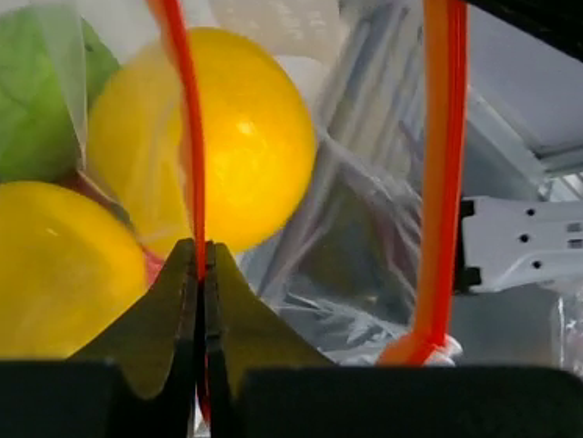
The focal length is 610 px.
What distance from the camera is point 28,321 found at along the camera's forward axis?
206 mm

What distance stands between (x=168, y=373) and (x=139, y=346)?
12 mm

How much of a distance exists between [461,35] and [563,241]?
28.6 cm

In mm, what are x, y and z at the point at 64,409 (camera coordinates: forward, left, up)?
(31, 12, -10)

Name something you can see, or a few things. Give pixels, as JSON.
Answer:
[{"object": "yellow lemon", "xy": [243, 132]}]

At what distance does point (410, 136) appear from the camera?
64.3 cm

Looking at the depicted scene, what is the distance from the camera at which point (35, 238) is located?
0.719 feet

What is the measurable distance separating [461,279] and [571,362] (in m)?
0.37

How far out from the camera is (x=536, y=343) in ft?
2.30

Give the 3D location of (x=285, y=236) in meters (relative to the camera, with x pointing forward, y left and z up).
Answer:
(0.522, 0.007, -0.015)

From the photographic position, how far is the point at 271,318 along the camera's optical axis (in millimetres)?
96

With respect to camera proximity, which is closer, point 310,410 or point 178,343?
point 310,410

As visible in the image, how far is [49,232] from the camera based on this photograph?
22.1 cm

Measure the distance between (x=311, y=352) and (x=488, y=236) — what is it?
36.5 centimetres

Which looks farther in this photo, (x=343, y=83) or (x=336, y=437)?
(x=343, y=83)

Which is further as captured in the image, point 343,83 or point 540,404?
point 343,83

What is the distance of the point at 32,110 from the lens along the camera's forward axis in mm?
244

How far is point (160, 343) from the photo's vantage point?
0.271ft
